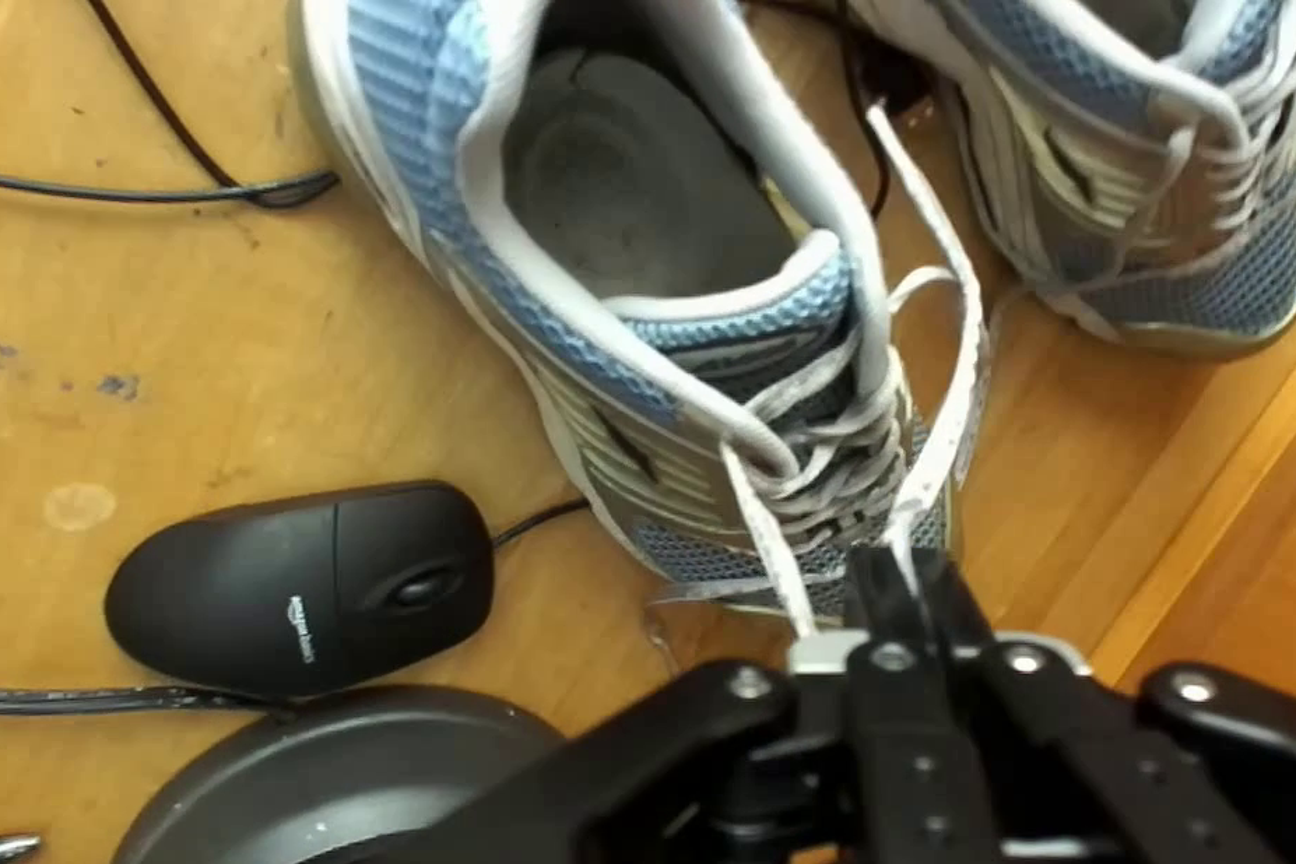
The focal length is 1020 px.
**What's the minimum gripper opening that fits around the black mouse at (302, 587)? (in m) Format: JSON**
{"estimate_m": 0.059}

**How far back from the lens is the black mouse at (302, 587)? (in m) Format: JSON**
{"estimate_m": 0.284}

